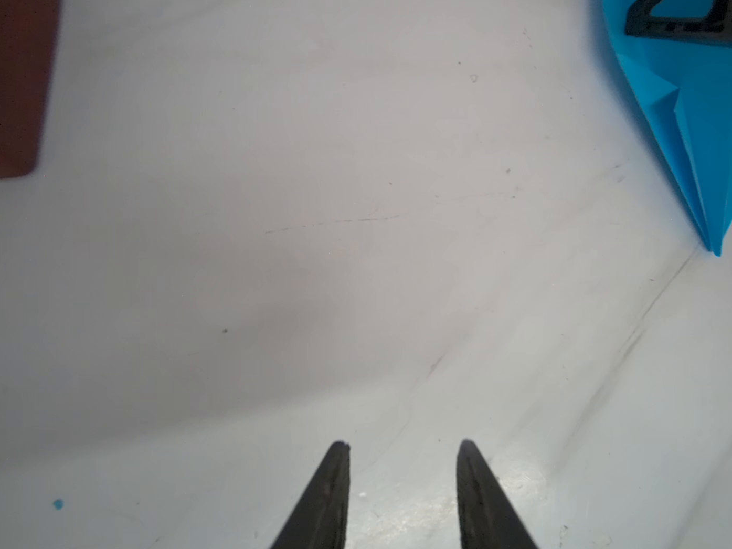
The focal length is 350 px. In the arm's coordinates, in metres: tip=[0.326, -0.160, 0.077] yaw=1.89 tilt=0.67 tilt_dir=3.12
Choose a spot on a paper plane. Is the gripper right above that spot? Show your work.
Paper plane: at (689, 119)
Spot straight below the gripper: (361, 410)
Offset right in the picture ≈ 0.205 m
Offset up in the picture ≈ 0.155 m
Picture right, in the arm's axes = (cos(yaw), sin(yaw)) = (cos(1.89), sin(1.89)) = (-0.314, 0.949)
Picture up, in the arm's axes = (-sin(yaw), cos(yaw)) = (-0.949, -0.314)
Move = offset right × picture right + offset up × picture up = 0.205 × (-0.314, 0.949) + 0.155 × (-0.949, -0.314) = (-0.211, 0.146) m
Target = tip + move = (0.326, -0.160) + (-0.211, 0.146) = (0.115, -0.014) m
Length of the move = √((-0.211)² + 0.146²) = 0.257 m
Lined up (within 0.02 m)? 0.257 ≥ 0.02, so no
